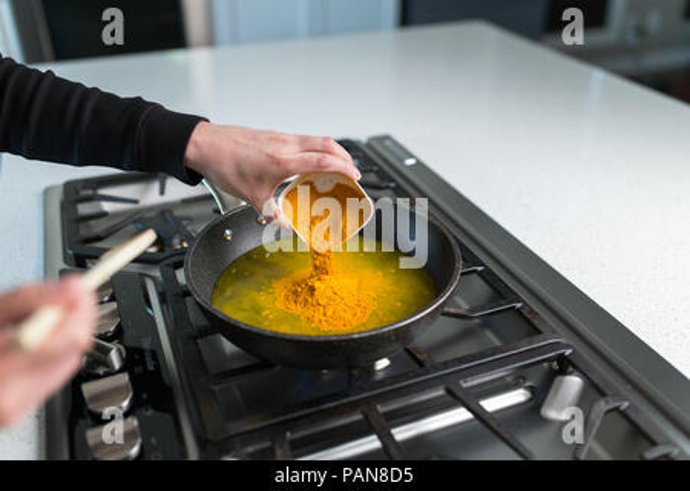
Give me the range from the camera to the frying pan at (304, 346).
98.7 cm
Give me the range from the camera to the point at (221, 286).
119.4 cm
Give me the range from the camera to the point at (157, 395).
103.7 cm
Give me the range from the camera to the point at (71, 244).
126.6 cm
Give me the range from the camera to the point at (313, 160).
111.9 cm
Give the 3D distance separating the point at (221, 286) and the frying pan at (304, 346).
23.9 cm
